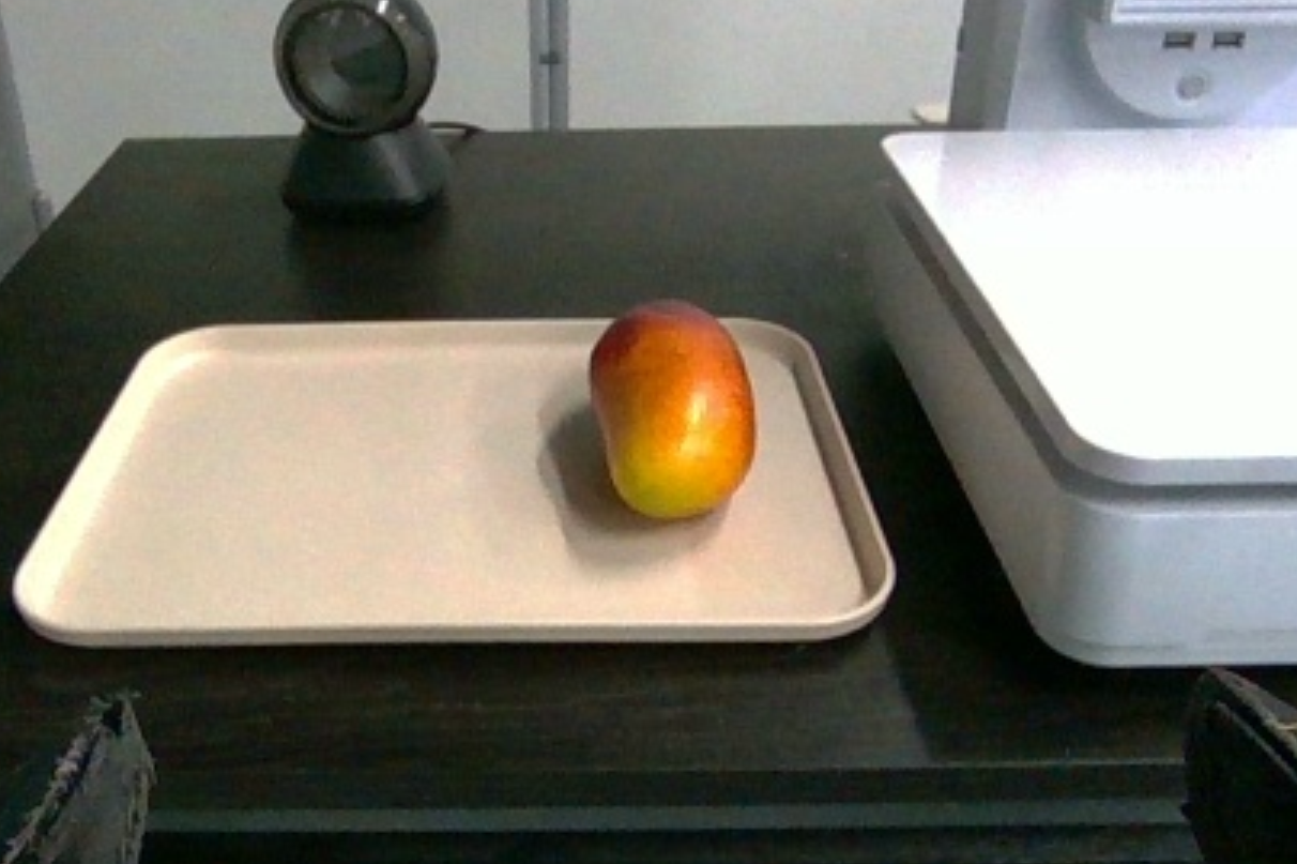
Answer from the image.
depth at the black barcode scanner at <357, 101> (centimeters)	72.6
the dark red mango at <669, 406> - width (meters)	0.057
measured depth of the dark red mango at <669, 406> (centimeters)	46.0
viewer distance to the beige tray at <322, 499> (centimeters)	49.9
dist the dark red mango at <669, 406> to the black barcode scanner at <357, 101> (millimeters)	352
